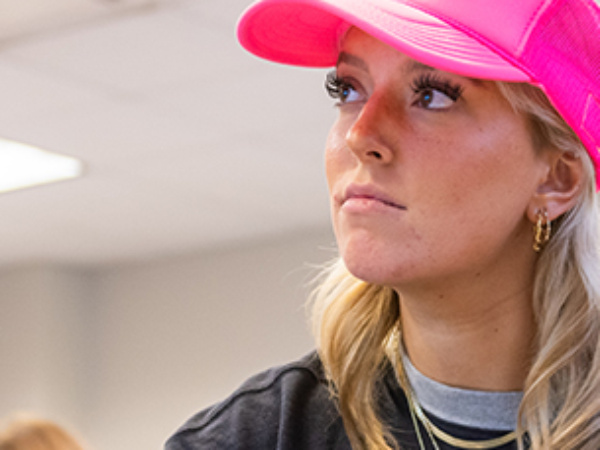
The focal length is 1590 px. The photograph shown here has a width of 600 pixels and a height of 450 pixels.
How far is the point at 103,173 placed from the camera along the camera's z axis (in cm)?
589

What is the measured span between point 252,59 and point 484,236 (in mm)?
3417

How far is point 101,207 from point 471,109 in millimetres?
5342

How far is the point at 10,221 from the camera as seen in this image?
6658 millimetres

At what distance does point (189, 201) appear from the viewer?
642 cm

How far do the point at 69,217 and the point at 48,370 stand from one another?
3.89 ft

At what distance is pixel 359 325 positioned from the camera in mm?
1330

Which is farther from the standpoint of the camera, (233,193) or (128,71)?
(233,193)

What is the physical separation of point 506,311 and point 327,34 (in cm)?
27

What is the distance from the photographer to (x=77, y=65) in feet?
15.2

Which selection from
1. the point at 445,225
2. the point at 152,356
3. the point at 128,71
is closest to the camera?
the point at 445,225

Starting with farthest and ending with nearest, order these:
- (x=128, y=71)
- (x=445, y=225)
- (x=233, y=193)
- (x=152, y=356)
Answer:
(x=152, y=356)
(x=233, y=193)
(x=128, y=71)
(x=445, y=225)

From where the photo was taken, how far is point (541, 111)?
1.22 m

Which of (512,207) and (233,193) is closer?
(512,207)

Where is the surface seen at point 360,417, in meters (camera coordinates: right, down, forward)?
(0.05, 0.15, 1.26)

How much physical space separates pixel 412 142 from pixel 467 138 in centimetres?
4

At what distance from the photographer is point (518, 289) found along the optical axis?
126cm

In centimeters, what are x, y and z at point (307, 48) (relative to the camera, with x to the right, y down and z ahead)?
(1, -15, 134)

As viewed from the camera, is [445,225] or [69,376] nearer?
[445,225]

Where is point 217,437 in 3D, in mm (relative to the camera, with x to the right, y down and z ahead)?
(-66, 170, 1268)

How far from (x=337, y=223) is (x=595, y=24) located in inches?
10.5

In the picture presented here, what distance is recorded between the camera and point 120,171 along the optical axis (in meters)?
5.87

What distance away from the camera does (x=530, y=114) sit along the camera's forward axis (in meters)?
1.22
